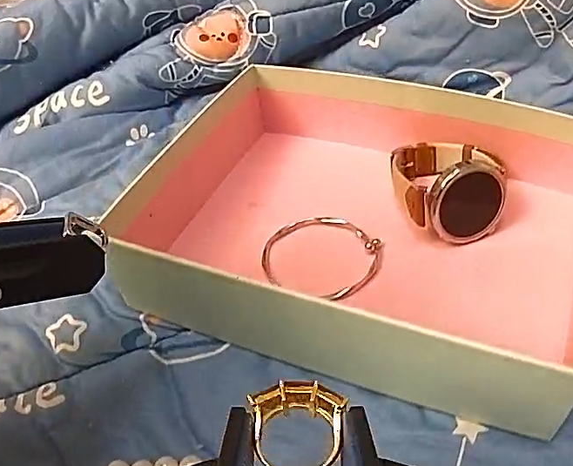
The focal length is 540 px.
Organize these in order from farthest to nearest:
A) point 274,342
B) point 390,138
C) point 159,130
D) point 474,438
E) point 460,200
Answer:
point 159,130, point 390,138, point 460,200, point 274,342, point 474,438

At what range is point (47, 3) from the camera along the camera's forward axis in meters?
0.328

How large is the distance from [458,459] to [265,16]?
11.63 inches

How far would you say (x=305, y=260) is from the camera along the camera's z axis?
254 mm

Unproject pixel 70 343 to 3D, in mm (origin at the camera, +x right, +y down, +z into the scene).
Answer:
(-102, 50, 233)

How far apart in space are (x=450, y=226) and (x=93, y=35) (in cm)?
27.1

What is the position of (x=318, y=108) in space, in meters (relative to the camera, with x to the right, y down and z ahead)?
(0.018, -0.072, 0.305)

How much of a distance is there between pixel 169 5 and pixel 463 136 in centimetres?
22.6

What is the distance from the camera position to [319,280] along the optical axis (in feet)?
0.800

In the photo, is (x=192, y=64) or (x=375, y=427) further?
(x=192, y=64)

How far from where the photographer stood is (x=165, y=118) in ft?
1.168

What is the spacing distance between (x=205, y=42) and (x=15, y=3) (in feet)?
0.518

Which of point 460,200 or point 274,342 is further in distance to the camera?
point 460,200

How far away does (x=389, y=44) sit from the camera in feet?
1.131

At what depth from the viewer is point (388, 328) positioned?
166mm

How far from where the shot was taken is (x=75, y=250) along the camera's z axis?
0.154 metres

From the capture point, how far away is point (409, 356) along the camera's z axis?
172mm

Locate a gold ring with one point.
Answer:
(295, 428)
